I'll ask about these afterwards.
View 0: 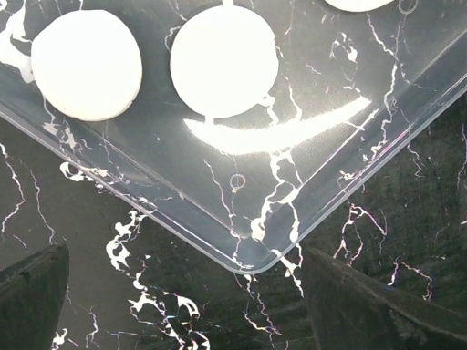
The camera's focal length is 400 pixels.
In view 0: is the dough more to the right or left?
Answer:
left
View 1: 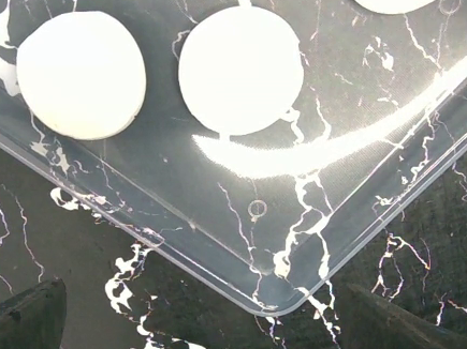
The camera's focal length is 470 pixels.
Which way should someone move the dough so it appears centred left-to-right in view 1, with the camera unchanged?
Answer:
right
